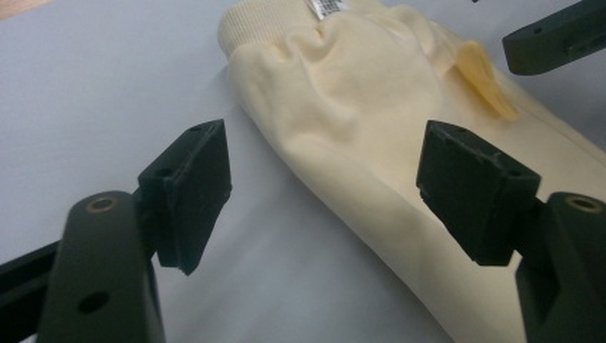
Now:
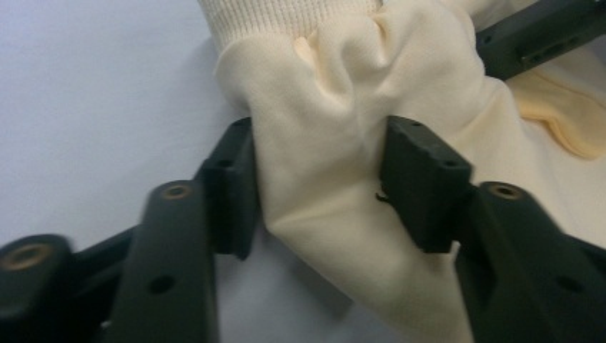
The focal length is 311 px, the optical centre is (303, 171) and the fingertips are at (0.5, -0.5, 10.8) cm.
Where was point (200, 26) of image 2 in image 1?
[221, 57]
